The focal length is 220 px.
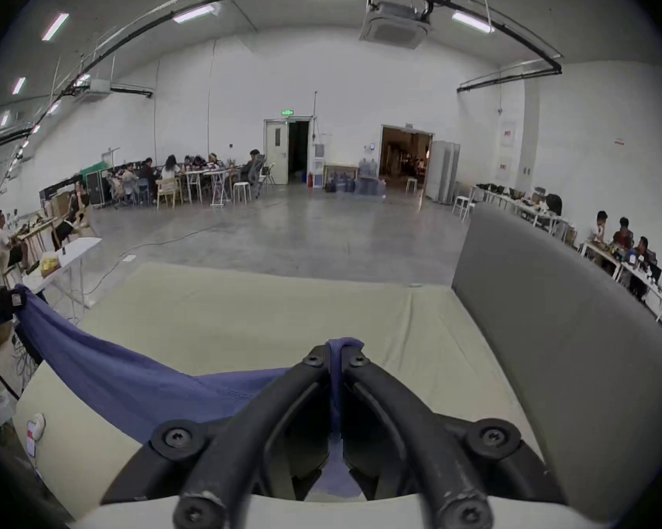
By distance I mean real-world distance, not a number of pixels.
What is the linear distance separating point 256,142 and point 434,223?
18.112ft

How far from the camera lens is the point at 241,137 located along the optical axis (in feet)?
18.832

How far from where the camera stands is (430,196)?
20.145 feet

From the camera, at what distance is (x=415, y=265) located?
8.405ft

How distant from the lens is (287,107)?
210.58 inches

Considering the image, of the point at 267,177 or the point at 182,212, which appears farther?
the point at 267,177

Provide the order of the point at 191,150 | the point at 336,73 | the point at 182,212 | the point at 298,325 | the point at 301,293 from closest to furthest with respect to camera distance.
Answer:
the point at 298,325, the point at 301,293, the point at 182,212, the point at 336,73, the point at 191,150

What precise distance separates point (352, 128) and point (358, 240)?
174.24 inches

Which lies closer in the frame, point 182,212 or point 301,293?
point 301,293

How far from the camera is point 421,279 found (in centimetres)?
227.1

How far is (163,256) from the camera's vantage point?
2.274m

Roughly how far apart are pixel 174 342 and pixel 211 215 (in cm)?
367.0

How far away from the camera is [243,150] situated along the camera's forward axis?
594.1 centimetres

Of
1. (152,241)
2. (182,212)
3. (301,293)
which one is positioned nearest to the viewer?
(301,293)

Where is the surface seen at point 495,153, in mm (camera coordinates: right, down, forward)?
(5747, -3789, 5617)

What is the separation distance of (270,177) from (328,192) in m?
2.020

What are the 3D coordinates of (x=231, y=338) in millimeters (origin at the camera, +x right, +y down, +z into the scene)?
(-385, 292, 774)

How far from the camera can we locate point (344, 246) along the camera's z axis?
292.3 centimetres

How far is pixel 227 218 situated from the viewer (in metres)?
3.659

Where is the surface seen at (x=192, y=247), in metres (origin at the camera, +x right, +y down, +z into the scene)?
(-1.838, -0.202, 2.562)

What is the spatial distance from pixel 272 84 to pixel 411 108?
423.4cm

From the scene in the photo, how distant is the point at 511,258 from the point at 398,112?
665.2 centimetres

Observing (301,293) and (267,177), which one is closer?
(301,293)
